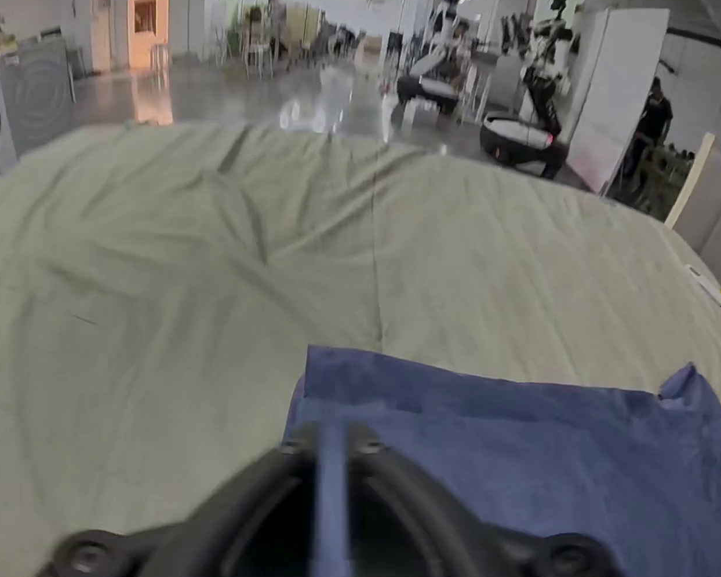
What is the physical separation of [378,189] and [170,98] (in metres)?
3.801

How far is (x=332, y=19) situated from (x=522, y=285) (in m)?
6.501

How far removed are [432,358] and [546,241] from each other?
1.175 ft

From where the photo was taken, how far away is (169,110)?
8.474ft

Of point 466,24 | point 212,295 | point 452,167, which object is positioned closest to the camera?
point 212,295

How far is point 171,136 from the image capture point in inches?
23.28

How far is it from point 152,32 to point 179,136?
6769 mm

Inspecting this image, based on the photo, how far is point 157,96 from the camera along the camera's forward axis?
3028 mm

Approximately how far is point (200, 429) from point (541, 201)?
2.382ft

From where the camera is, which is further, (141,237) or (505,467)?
(141,237)

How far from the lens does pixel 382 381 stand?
0.244 m

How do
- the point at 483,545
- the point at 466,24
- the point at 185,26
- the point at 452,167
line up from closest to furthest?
the point at 483,545
the point at 452,167
the point at 466,24
the point at 185,26

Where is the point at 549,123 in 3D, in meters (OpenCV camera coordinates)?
(1.526, -1.280, 2.143)

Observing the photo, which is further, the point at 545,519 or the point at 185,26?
the point at 185,26

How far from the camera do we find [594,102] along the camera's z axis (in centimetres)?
225.7

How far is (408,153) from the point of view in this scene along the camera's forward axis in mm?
678

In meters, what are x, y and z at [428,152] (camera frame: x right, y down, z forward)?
(0.161, -0.314, 0.716)

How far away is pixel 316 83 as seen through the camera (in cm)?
394.8

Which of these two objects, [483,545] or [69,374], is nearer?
[483,545]

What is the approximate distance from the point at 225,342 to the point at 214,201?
24.3cm

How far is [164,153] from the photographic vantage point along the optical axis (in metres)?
0.519

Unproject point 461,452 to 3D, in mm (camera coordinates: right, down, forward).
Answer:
(73, 116, 211)

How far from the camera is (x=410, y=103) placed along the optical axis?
2794 millimetres
